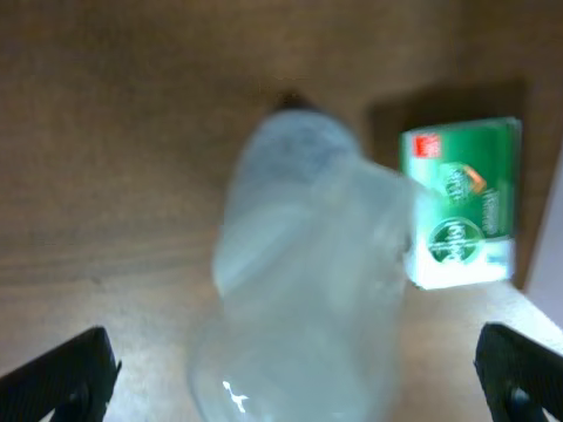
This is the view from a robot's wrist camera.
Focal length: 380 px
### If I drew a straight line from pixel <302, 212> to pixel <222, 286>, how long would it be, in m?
around 0.071 meters

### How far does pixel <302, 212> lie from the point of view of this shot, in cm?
around 22.1 centimeters

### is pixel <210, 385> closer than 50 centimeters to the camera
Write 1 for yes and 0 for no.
1

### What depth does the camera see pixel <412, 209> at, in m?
around 0.197 meters

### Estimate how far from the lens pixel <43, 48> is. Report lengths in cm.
around 20.7 centimeters

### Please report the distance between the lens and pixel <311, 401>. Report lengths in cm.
around 25.8 centimeters

